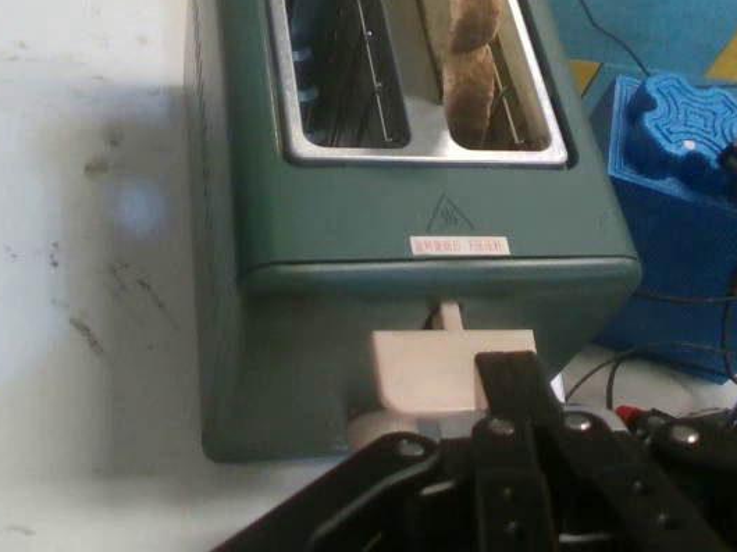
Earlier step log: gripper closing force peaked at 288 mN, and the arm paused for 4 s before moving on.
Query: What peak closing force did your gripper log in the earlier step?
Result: The gripper's closing force peaked at 288 mN.
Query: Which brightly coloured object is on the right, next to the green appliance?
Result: A blue block-like object
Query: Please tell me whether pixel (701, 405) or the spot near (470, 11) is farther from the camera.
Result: It's pixel (701, 405).
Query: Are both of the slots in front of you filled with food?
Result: No, the left slot looks empty.
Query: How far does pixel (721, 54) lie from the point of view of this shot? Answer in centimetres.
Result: Maybe 126.4 cm.
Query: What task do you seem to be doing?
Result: Toasting bread
